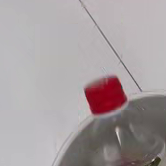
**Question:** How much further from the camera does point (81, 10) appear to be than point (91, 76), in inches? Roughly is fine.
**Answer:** 3

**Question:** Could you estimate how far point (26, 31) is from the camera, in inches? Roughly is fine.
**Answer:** 24

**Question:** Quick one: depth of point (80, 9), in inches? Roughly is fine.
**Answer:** 24

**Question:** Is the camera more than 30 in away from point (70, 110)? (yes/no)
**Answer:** no

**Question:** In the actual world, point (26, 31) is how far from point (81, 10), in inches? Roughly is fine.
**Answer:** 5

